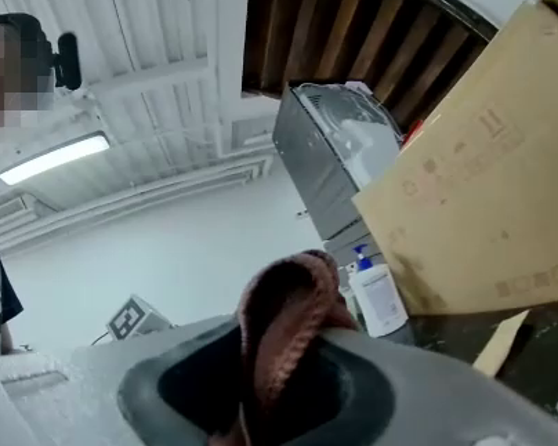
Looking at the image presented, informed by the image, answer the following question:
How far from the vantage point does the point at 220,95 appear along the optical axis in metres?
1.66

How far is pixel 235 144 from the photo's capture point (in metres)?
2.48

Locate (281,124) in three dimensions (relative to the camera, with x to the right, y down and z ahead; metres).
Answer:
(0.023, -0.645, 1.300)

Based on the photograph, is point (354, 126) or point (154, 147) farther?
point (154, 147)

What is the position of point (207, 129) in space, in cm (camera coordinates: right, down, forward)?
(-83.5, -112.7, 226.8)

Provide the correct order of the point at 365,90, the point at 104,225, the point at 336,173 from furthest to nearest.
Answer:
the point at 104,225, the point at 365,90, the point at 336,173

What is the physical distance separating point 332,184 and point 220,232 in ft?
6.47

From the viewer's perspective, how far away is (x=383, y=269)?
17.36 inches

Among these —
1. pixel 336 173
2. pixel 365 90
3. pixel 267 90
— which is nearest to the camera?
pixel 336 173

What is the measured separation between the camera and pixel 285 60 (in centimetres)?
161.1

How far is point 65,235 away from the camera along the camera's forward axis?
2123 mm

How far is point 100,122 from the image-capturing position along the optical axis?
146.9 centimetres

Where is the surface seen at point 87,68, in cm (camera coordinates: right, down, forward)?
(-148.5, -123.4, 100.9)

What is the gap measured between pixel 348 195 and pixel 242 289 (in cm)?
195.8

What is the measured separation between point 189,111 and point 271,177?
154.8cm

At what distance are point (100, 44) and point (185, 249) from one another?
7.584 feet

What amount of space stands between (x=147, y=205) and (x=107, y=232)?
2.336 ft

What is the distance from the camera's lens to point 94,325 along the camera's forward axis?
6.193ft

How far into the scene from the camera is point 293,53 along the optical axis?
1.50m

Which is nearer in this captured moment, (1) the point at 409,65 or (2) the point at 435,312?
(2) the point at 435,312

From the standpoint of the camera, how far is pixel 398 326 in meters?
0.40

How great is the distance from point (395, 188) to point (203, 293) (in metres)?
2.44

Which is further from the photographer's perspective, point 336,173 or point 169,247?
point 169,247
